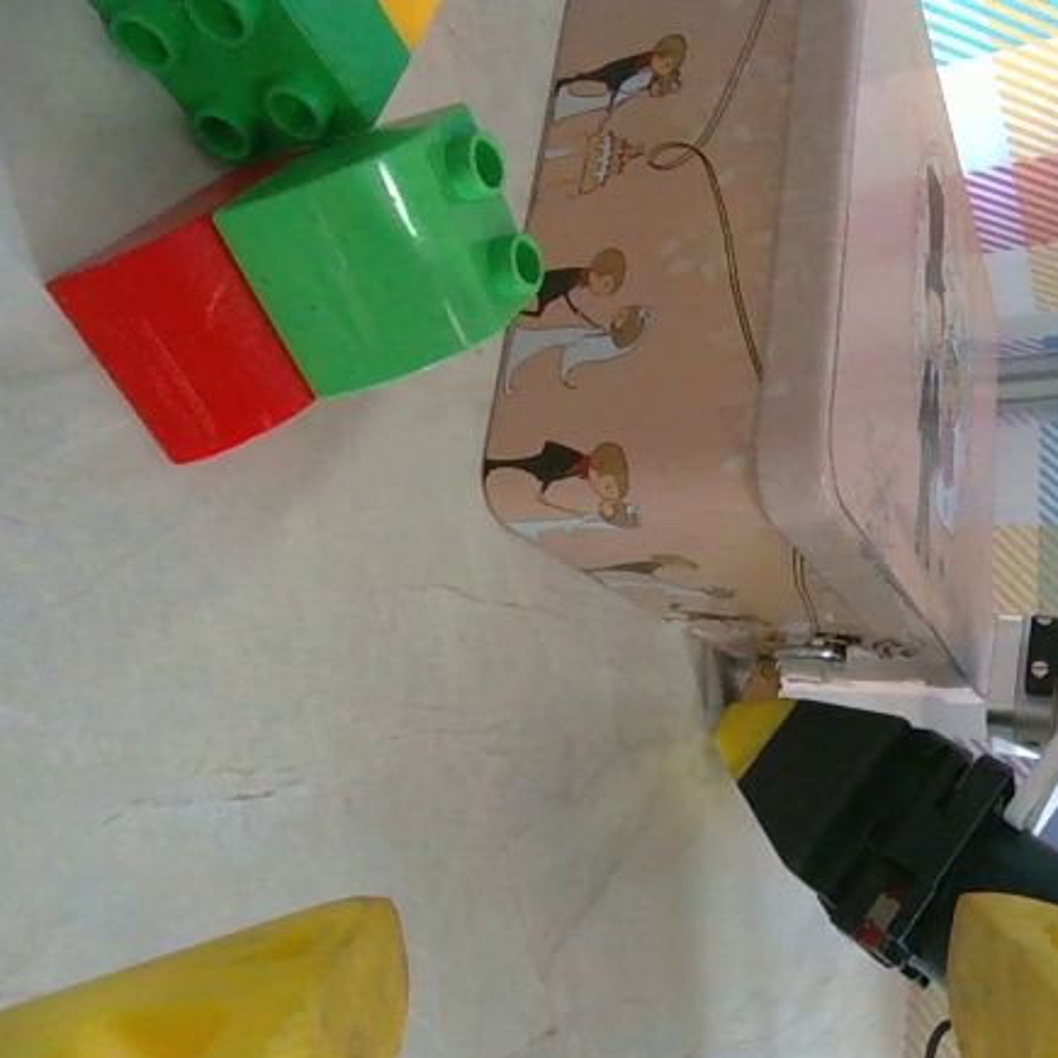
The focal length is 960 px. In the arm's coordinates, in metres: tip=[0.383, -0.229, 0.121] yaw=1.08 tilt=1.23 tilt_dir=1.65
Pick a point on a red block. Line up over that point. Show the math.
Red block: pixel (171, 341)
Going straight down, the gripper lands at: (17, 867)
Gap right in the image ~ 0.010 m
Gap up in the image ~ 0.076 m
Image right, in the arm's axes = (cos(yaw), sin(yaw)) = (cos(1.08), sin(1.08)) = (0.471, 0.882)
Image up, in the arm's axes = (-sin(yaw), cos(yaw)) = (-0.882, 0.471)
Move = gap right * image right + gap up * image up = 0.010 * (0.471, 0.882) + 0.076 * (-0.882, 0.471) = (-0.062, 0.045) m
New position = tip + move = (0.383, -0.229) + (-0.062, 0.045) = (0.321, -0.184) m
Distance to move = sqrt((-0.062)**2 + 0.045**2) = 0.077 m
Lined up already (within 0.02 m)? 0.077 >= 0.02, so no
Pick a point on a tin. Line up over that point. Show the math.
Tin: pixel (706, 366)
Going straight down, the gripper lands at: (17, 867)
Gap right in the image ~ 0.102 m
Gap up in the image ~ 0.092 m
Image right, in the arm's axes = (cos(yaw), sin(yaw)) = (cos(1.08), sin(1.08)) = (0.471, 0.882)
Image up, in the arm's axes = (-sin(yaw), cos(yaw)) = (-0.882, 0.471)
Move = gap right * image right + gap up * image up = 0.102 * (0.471, 0.882) + 0.092 * (-0.882, 0.471) = (-0.033, 0.133) m
New position = tip + move = (0.383, -0.229) + (-0.033, 0.133) = (0.350, -0.096) m
Distance to move = sqrt((-0.033)**2 + 0.133**2) = 0.137 m
Lined up already (within 0.02 m)? 0.137 >= 0.02, so no
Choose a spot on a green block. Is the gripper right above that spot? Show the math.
Green block: pixel (378, 244)
Going straight down, the gripper lands at: (17, 867)
Gap right in the image ~ 0.021 m
Gap up in the image ~ 0.090 m
Image right, in the arm's axes = (cos(yaw), sin(yaw)) = (cos(1.08), sin(1.08)) = (0.471, 0.882)
Image up, in the arm's axes = (-sin(yaw), cos(yaw)) = (-0.882, 0.471)
Move = gap right * image right + gap up * image up = 0.021 * (0.471, 0.882) + 0.090 * (-0.882, 0.471) = (-0.069, 0.061) m
New position = tip + move = (0.383, -0.229) + (-0.069, 0.061) = (0.314, -0.168) m
Distance to move = sqrt((-0.069)**2 + 0.061**2) = 0.092 m
Lined up (within 0.02 m)? 0.092 >= 0.02, so no
